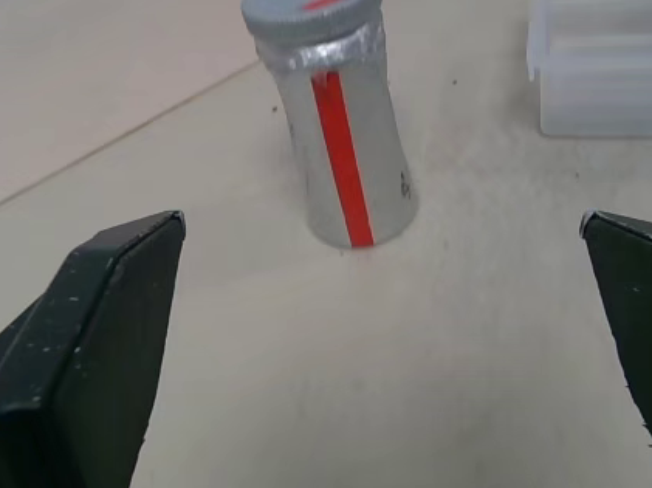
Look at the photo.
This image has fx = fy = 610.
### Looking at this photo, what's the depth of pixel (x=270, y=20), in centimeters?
Somewhere near 20.4 centimeters.

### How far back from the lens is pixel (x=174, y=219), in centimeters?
About 10.1 centimeters from the camera.

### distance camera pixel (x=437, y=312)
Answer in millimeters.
Somewhere near 246 millimeters.

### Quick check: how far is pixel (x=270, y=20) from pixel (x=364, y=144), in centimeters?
Best guess: 6.0 centimeters.

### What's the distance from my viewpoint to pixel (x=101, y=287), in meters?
0.072 meters from the camera.

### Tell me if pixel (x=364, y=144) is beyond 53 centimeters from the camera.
nope

